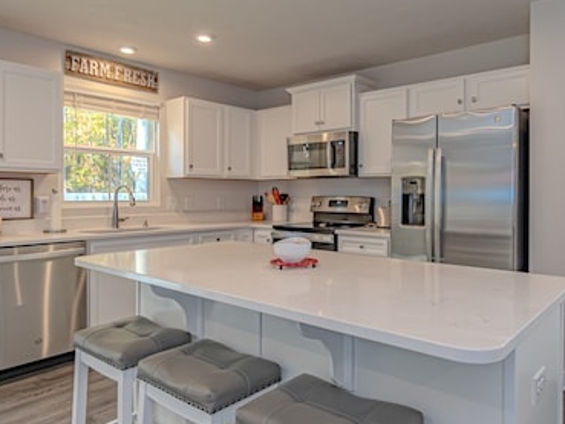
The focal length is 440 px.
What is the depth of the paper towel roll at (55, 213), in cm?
355.0
